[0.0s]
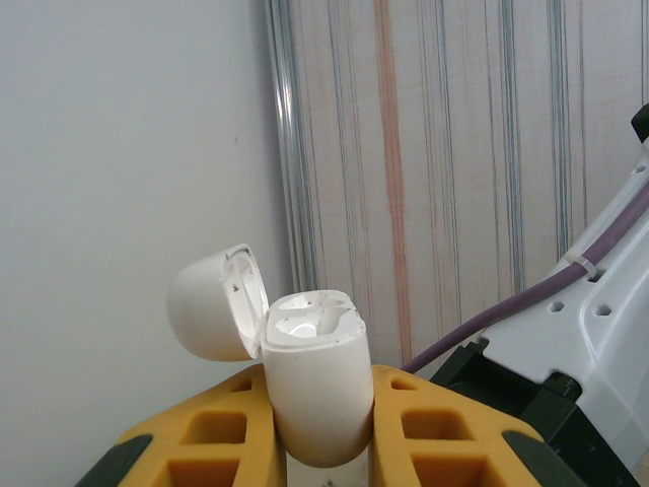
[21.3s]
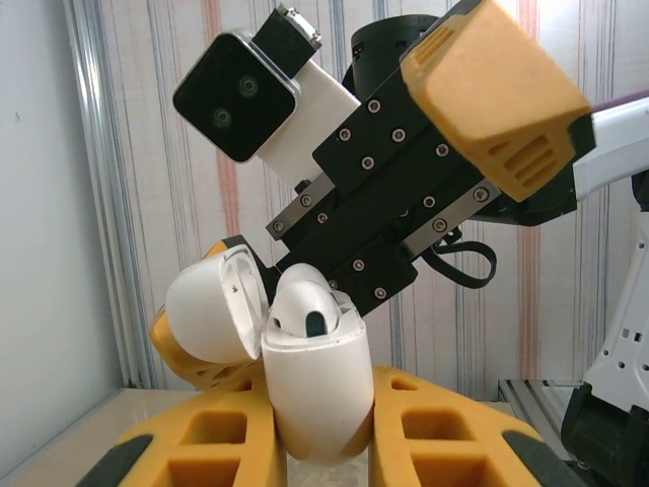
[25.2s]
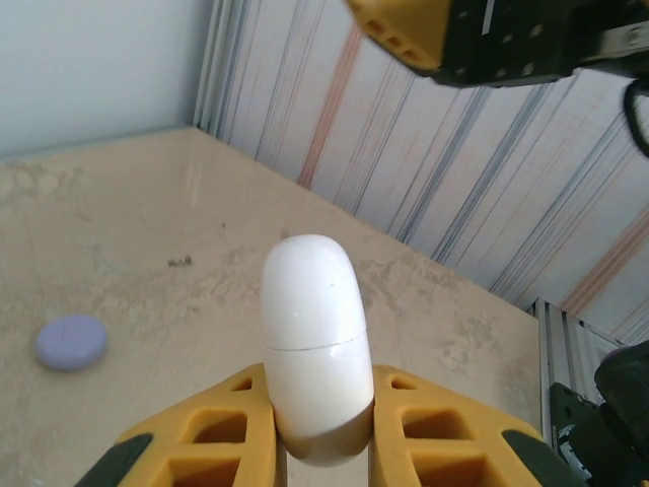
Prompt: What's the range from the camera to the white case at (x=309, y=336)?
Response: 6.7 centimeters

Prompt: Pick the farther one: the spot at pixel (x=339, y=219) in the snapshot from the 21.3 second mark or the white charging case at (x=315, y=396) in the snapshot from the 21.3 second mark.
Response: the spot at pixel (x=339, y=219) in the snapshot from the 21.3 second mark

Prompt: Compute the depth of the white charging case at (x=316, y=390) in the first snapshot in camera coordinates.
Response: 7.0 centimeters

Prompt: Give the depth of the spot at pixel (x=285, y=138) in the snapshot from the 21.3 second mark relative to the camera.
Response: 18.7 centimeters

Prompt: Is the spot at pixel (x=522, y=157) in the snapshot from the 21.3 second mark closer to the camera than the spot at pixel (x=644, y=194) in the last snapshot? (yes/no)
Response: yes

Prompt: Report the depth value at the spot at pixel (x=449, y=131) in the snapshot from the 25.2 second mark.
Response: 64.5 centimeters

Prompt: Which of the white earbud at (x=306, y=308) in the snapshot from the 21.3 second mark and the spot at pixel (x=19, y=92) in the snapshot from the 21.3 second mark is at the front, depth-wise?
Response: the white earbud at (x=306, y=308) in the snapshot from the 21.3 second mark

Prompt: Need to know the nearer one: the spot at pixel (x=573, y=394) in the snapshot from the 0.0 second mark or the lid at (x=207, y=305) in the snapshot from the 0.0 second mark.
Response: the lid at (x=207, y=305) in the snapshot from the 0.0 second mark

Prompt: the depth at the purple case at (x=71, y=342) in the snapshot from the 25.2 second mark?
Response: 30.9 centimeters

